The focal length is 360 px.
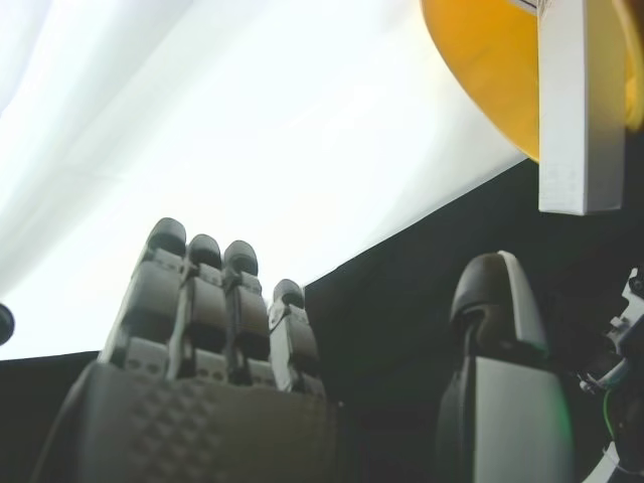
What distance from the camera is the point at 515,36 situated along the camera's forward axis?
0.966ft

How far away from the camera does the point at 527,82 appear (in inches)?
11.96

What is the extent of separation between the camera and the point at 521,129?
0.312 metres

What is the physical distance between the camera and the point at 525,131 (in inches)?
12.17
